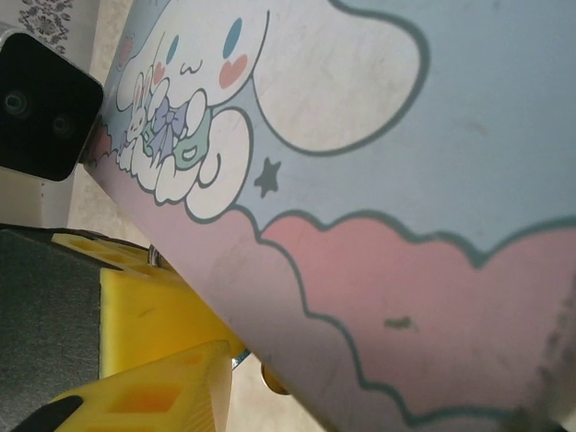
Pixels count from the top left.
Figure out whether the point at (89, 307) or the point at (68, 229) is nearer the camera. the point at (89, 307)
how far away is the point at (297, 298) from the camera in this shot 48 millimetres
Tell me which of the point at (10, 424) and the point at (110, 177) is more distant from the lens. the point at (110, 177)
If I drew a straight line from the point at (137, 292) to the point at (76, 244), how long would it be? 32 millimetres
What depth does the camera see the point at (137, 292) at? 88 millimetres
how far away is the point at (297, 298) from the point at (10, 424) 88 millimetres
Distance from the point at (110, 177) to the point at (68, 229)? 30 millimetres
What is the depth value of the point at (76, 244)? 106 millimetres
